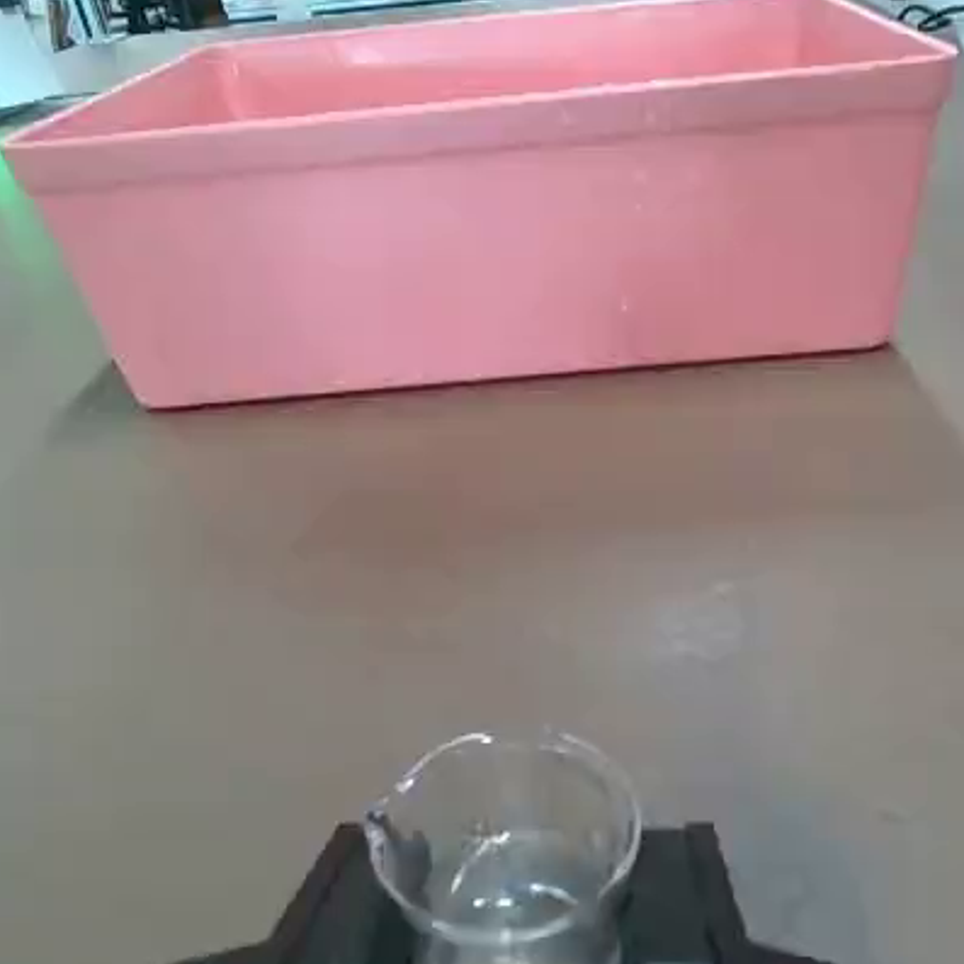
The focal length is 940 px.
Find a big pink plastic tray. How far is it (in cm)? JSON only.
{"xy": [678, 178], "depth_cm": 31.7}
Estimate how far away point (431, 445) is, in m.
0.333
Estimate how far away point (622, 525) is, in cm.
28.3
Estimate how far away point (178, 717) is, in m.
0.231
